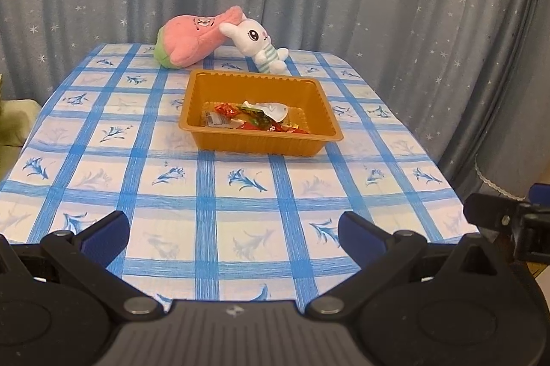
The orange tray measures 27.2 cm across.
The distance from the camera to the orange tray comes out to 66.2 cm.
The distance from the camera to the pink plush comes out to 74.4 cm.
